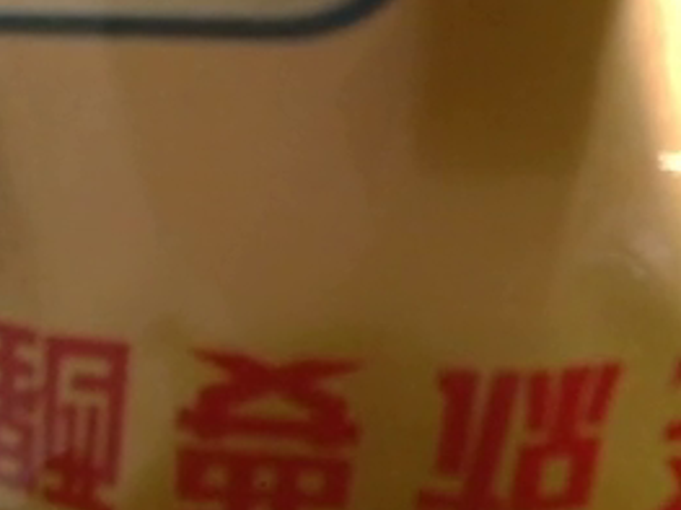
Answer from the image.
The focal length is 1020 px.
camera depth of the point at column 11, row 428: 6.1 cm.
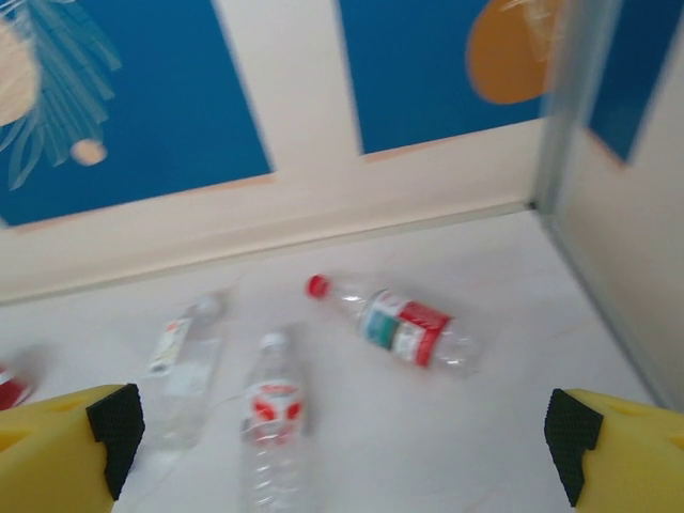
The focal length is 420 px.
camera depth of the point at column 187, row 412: 50.0 cm.
